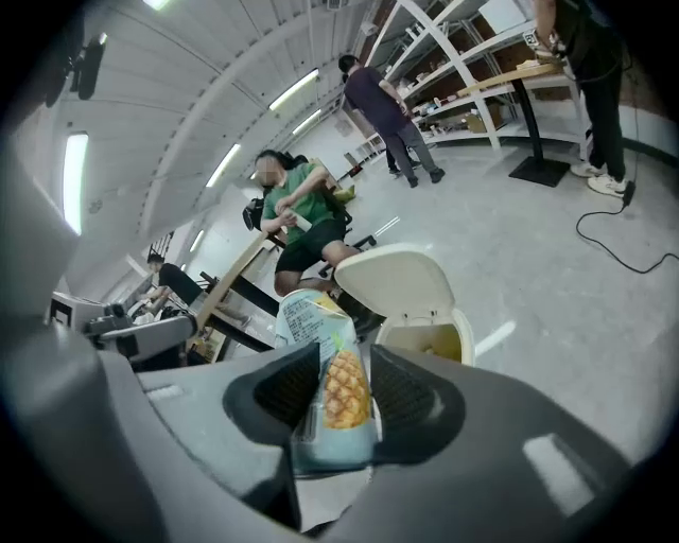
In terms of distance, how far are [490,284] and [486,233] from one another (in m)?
0.331

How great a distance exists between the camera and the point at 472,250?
2.364 ft

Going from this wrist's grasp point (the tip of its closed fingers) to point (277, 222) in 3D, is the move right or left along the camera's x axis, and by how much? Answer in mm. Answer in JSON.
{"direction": "left", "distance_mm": 431}

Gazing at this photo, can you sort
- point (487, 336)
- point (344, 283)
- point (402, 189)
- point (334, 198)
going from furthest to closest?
point (402, 189) > point (334, 198) > point (487, 336) > point (344, 283)

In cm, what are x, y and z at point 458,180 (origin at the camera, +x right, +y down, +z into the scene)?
(98.7, -77.9, 114.5)

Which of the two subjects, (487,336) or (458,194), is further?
(458,194)

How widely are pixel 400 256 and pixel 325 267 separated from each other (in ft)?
4.267

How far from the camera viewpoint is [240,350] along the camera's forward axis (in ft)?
6.079

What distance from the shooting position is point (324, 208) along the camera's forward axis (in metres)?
0.988

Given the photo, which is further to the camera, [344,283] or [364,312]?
[364,312]

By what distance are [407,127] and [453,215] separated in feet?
3.315

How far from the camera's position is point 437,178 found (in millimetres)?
1346

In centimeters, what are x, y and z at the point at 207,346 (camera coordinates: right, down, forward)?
(-212.0, 117.8, 183.9)

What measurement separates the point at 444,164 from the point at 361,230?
4.150ft

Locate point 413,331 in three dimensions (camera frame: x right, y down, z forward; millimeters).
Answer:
(165, 157, 370)

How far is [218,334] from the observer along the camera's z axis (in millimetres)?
2082

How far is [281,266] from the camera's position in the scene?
2.971ft

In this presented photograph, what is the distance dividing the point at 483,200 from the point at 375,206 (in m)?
1.314

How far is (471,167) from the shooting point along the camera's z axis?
1133mm

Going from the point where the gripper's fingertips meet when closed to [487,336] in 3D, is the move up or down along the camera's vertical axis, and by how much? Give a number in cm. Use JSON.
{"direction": "down", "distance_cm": 20.3}

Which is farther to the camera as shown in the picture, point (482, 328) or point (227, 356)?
point (227, 356)

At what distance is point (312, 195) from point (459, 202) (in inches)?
41.27

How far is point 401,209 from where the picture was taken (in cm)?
147.8

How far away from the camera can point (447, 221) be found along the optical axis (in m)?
0.975

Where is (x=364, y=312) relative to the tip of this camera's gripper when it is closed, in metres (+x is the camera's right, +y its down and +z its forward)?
(0.076, 0.121, 0.518)

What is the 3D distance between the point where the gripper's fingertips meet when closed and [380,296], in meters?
0.193

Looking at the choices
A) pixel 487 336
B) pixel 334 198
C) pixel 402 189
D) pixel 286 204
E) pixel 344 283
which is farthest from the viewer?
pixel 402 189
